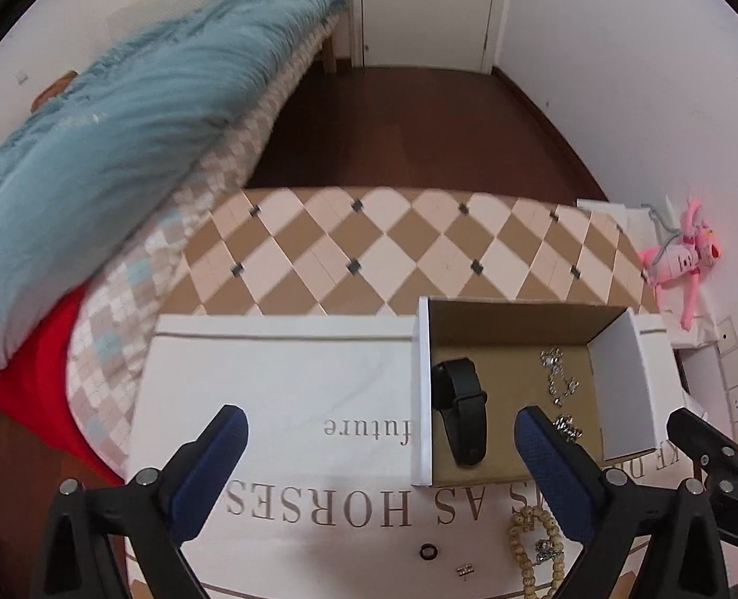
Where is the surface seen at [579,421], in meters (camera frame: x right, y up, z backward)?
(0.182, -0.104, -0.224)

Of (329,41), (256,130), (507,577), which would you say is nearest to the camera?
(507,577)

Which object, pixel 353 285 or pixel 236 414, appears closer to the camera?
pixel 236 414

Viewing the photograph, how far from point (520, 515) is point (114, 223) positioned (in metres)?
0.47

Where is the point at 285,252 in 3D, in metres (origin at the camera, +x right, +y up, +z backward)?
(-0.086, 0.049, -0.326)

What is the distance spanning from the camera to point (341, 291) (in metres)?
0.30

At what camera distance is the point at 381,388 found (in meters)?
0.25

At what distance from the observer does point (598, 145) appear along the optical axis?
3.034 ft

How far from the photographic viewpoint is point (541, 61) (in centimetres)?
114.8

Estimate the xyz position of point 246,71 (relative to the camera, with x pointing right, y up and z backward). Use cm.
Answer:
(-20.7, 38.3, -41.5)

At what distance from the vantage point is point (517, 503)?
196mm

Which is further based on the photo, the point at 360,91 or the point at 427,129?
the point at 360,91

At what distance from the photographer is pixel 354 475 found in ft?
0.71

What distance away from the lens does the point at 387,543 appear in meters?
0.19

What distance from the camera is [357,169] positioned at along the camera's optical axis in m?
1.11

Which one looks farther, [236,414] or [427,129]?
[427,129]

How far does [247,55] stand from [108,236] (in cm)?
39.9

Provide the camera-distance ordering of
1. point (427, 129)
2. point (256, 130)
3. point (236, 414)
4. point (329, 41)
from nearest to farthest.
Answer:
point (236, 414)
point (256, 130)
point (427, 129)
point (329, 41)

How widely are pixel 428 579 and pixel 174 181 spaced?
0.51 metres

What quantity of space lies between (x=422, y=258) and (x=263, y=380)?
0.619 feet

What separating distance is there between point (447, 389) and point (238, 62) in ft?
1.85

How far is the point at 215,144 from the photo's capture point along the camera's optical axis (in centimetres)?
43.4

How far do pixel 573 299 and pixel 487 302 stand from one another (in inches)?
6.12
